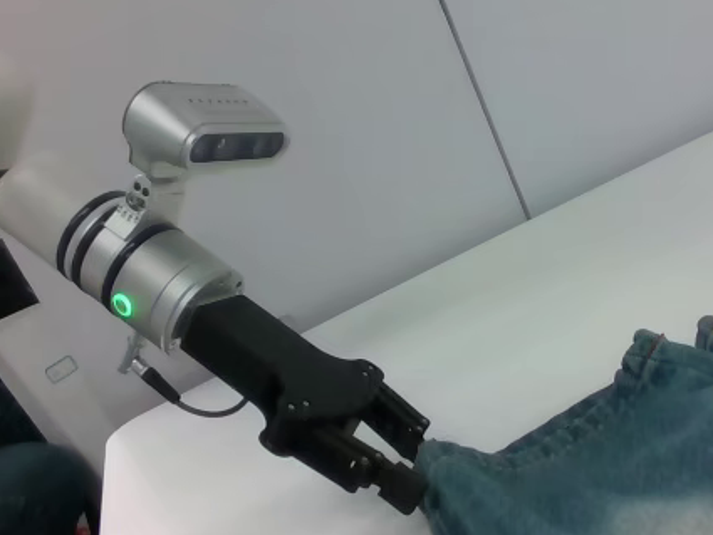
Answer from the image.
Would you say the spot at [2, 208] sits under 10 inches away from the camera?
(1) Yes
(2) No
2
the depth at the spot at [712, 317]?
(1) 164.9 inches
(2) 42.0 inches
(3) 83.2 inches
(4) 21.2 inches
4
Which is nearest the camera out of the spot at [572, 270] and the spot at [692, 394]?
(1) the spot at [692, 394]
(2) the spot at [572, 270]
1
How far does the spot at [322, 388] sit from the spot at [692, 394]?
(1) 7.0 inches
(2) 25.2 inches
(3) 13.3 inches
1
